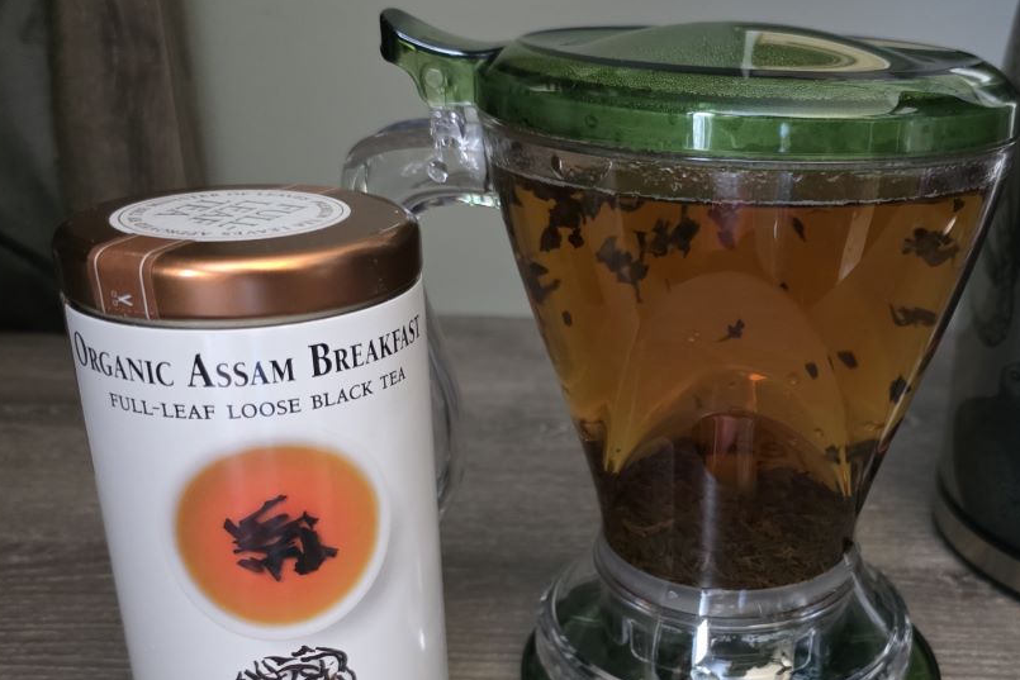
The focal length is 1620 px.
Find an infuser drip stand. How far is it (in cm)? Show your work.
Pixel: (725, 651)
Edges: (536, 645), (907, 660)
Span in pixels = √((907 − 536)² + (660 − 645)²) = 371 px
True span ≈ 9.8 cm
Depth = focal length × true span / span in pixels = 1620 × 9.8 / 371 = 42.8 cm
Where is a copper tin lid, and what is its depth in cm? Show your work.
Pixel: (238, 253)
Edges: (58, 262), (417, 247)
Span in pixels = √((417 − 58)² + (262 − 247)²) = 359 px
True span ≈ 7.0 cm
Depth = focal length × true span / span in pixels = 1620 × 7.0 / 359 = 31.6 cm
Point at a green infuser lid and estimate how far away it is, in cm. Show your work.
Pixel: (717, 88)
Edges: (384, 56), (1014, 110)
Span in pixels = √((1014 − 384)² + (110 − 56)²) = 632 px
True span ≈ 14.0 cm
Depth = focal length × true span / span in pixels = 1620 × 14.0 / 632 = 35.9 cm
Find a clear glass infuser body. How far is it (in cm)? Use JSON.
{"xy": [717, 370], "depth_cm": 40.4}
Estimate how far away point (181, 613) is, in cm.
33.7
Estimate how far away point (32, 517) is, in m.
0.524
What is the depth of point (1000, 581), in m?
0.506
